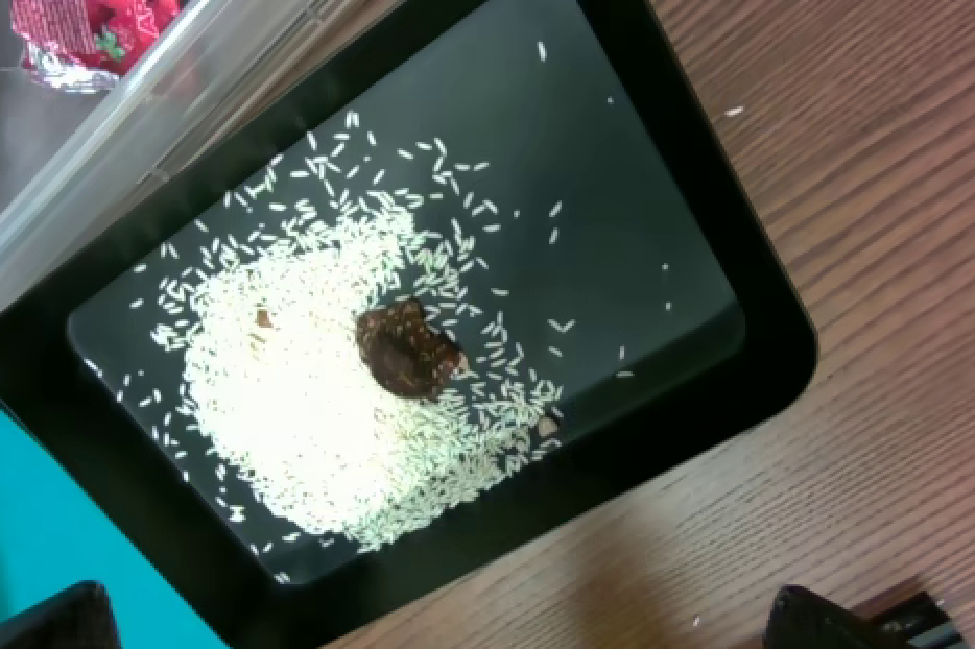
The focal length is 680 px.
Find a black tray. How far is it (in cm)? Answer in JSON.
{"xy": [723, 351], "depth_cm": 27.7}
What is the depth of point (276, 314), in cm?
28.1
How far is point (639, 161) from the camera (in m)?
0.25
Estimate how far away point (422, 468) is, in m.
0.30
